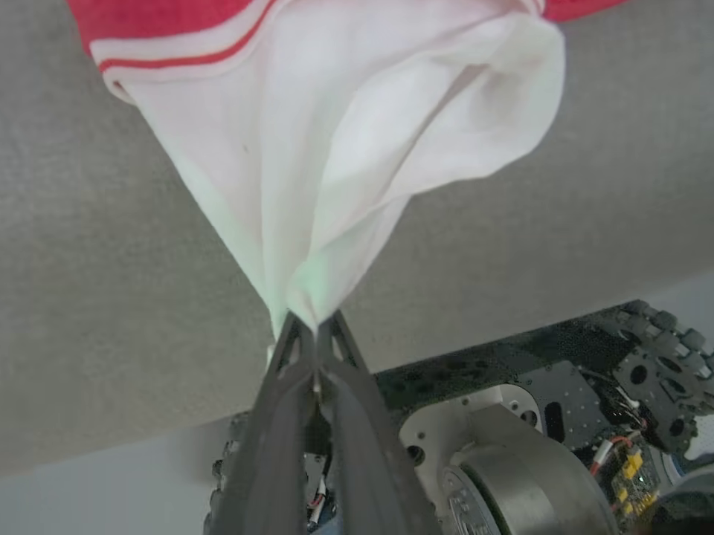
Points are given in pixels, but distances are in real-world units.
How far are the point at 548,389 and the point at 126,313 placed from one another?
0.51 metres

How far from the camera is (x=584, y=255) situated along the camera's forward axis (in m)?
0.21

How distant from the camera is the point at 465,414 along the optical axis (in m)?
0.46

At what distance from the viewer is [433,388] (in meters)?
0.46

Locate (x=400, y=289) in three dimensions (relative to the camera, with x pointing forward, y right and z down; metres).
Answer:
(0.193, 0.022, 0.011)

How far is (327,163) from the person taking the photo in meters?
0.12

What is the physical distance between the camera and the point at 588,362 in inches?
19.74

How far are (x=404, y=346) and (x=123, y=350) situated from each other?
147 millimetres

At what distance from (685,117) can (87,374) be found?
1.097 feet

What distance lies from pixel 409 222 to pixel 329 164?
76 mm

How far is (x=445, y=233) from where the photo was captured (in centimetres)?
18.9

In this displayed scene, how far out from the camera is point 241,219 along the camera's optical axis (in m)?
0.13

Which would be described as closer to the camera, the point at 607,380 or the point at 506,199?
the point at 506,199

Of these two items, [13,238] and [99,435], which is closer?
[13,238]

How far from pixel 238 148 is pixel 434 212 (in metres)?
0.10

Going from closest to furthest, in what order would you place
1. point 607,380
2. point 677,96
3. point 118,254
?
point 118,254 → point 677,96 → point 607,380

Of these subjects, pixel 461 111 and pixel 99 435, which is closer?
pixel 461 111

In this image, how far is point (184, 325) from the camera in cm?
17.1

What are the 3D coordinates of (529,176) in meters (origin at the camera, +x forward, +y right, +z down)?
(0.189, 0.085, -0.045)

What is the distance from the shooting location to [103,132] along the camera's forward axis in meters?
0.14

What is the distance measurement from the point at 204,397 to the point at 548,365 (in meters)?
0.45

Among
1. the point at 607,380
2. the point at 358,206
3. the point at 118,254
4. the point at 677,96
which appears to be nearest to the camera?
the point at 358,206

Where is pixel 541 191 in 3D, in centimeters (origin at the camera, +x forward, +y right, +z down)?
(19.2, 9.2, -3.9)
